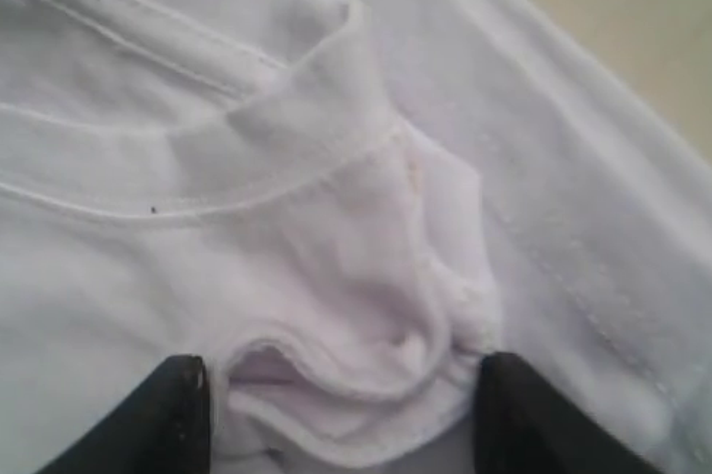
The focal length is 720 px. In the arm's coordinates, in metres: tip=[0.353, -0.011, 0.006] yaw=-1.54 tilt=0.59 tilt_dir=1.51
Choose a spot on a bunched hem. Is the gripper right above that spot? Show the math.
Bunched hem: at (356, 375)
Where the gripper would land: (348, 411)
Gap right in the picture ~ 0.000 m
Gap up in the picture ~ 0.007 m
Picture right, in the arm's axes = (cos(yaw), sin(yaw)) = (cos(-1.54), sin(-1.54)) = (0.031, -1.000)
Picture up, in the arm's axes = (-sin(yaw), cos(yaw)) = (1.000, 0.031)
Move = gap right * picture right + gap up * picture up = 0.000 * (0.031, -1.000) + 0.007 * (1.000, 0.031) = (0.007, 0.000) m
New position = tip + move = (0.353, -0.011) + (0.007, 0.000) = (0.360, -0.011) m
Distance to move = sqrt(0.007**2 + 0.000**2) = 0.007 m
Lined up (within 0.02 m)? 0.007 < 0.02, so yes
